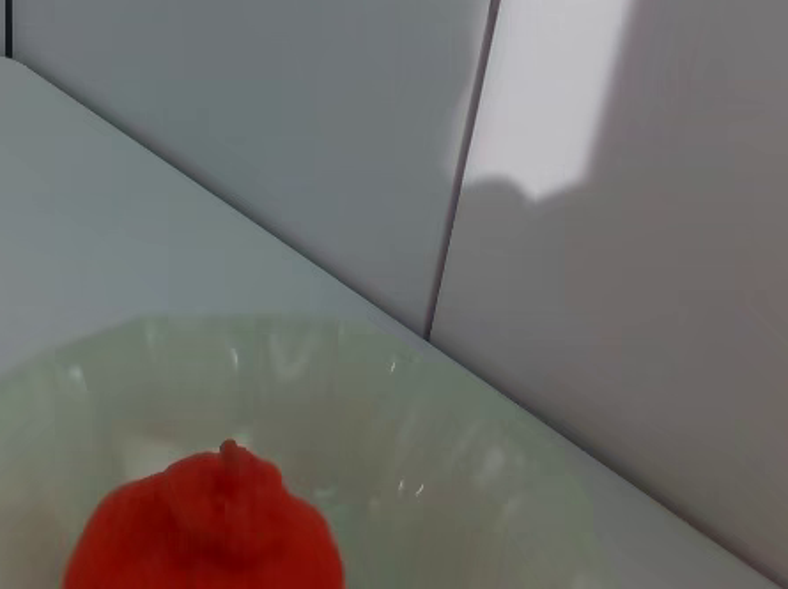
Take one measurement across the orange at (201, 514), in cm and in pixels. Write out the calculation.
Actual size ≈ 7.0 cm
Endpoints: (91, 514), (321, 514)
Size in the image = 321 - 91 = 230 px
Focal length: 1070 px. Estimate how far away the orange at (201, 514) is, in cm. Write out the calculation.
Depth = focal length · actual size / size in the image = 1070 · 7.0 / 230 = 32.6 cm
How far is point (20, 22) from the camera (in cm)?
74.1
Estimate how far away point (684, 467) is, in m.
0.439
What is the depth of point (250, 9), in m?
0.566
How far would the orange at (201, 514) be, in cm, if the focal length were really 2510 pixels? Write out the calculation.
Depth = focal length · actual size / size in the image = 2510 · 7.0 / 230 = 76.4 cm
